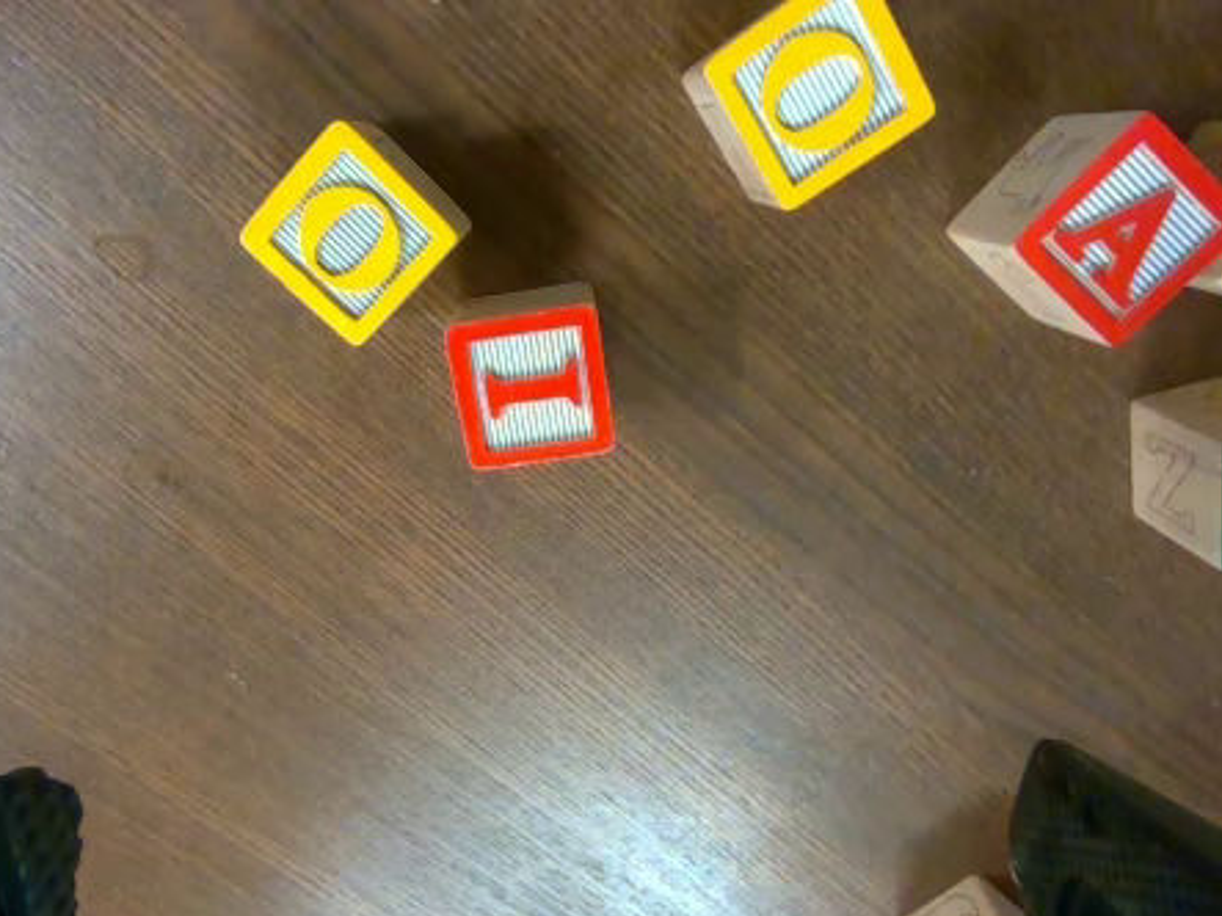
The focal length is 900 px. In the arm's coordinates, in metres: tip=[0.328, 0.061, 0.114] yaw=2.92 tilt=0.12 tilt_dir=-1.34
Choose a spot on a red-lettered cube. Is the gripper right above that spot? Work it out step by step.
Red-lettered cube: at (1102, 219)
Going straight down, the gripper lands at: (542, 463)
Offset right in the picture ≈ 0.099 m
Offset up in the picture ≈ 0.058 m
Picture right, in the arm's axes = (cos(yaw), sin(yaw)) = (cos(2.92), sin(2.92)) = (-0.976, 0.220)
Picture up, in the arm's axes = (-sin(yaw), cos(yaw)) = (-0.220, -0.976)
Move = offset right × picture right + offset up × picture up = 0.099 × (-0.976, 0.220) + 0.058 × (-0.220, -0.976) = (-0.109, -0.035) m
Goal = tip + move = (0.328, 0.061) + (-0.109, -0.035) = (0.219, 0.026) m
Distance to move = √((-0.109)² + (-0.035)²) = 0.114 m
Lined up (within 0.02 m)? 0.114 ≥ 0.02, so no
